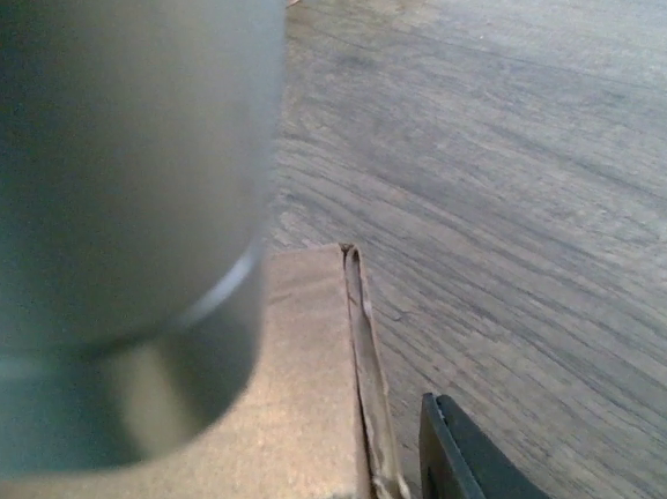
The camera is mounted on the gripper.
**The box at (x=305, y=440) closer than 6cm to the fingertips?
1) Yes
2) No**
1)

